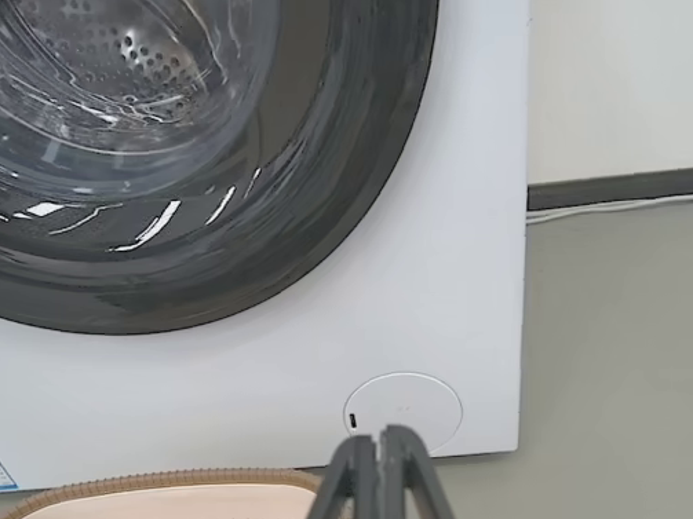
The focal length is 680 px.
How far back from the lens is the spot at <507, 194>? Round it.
It's roughly 54 centimeters from the lens.
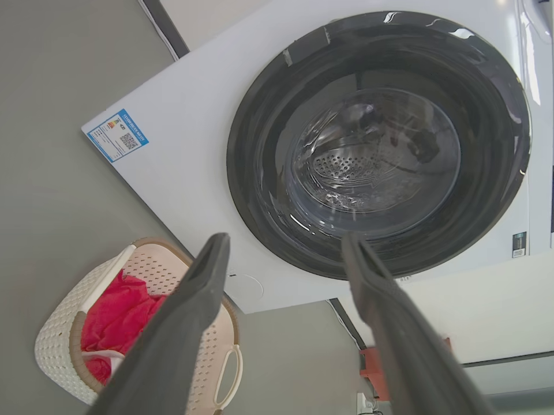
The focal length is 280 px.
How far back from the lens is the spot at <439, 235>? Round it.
It's roughly 55 centimeters from the lens.
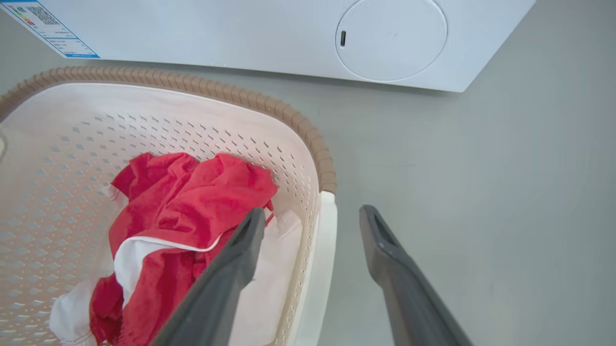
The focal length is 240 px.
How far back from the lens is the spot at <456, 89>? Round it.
It's roughly 29 centimeters from the lens.
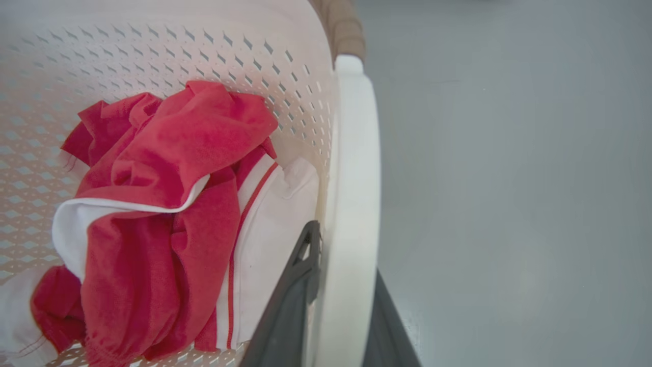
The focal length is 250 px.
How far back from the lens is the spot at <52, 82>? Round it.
It's roughly 18 centimeters from the lens.
